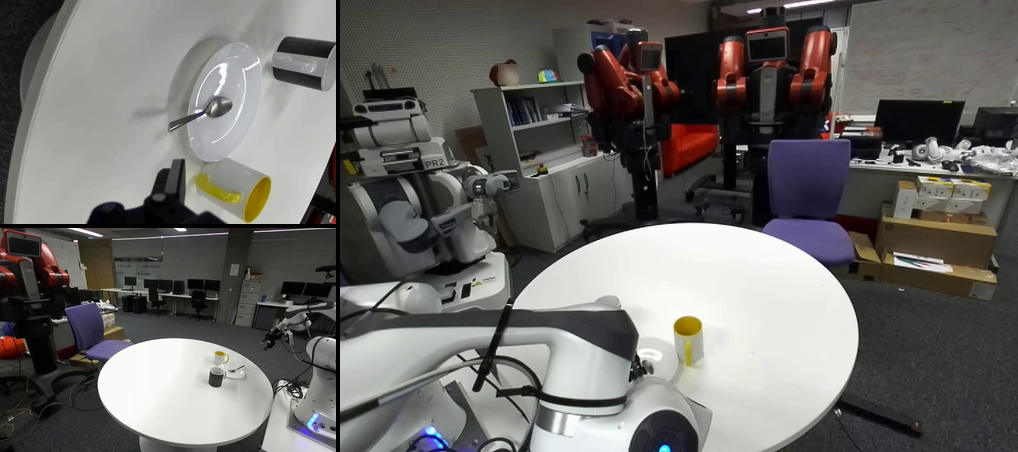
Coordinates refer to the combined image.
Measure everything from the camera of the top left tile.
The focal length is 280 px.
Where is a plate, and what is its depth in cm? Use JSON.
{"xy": [232, 124], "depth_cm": 48.5}
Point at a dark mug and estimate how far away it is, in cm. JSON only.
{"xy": [307, 63], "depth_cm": 47.8}
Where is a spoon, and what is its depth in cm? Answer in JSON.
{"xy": [217, 108], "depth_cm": 42.1}
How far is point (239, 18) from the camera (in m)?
0.41
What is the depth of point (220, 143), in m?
0.47
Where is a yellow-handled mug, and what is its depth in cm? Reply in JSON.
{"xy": [235, 187], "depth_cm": 42.4}
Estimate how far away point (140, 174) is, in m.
0.36
